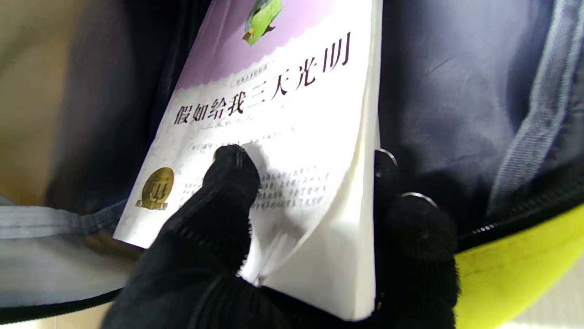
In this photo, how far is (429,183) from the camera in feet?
0.410

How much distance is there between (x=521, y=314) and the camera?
0.344 ft

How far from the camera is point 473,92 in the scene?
115 mm

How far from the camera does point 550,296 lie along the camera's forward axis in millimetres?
100

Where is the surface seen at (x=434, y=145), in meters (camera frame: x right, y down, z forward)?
(0.078, -0.012, 0.125)

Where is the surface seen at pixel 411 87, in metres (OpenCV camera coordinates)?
(0.071, -0.044, 0.133)

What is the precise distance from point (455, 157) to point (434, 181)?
0.047ft

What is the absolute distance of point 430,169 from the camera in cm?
12.5

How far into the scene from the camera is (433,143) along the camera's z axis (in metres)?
0.125

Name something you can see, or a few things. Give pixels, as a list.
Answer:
- book (283,119)

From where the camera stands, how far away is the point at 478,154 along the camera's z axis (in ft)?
0.368

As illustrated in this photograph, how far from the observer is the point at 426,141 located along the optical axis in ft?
0.417

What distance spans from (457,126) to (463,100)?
1.3cm
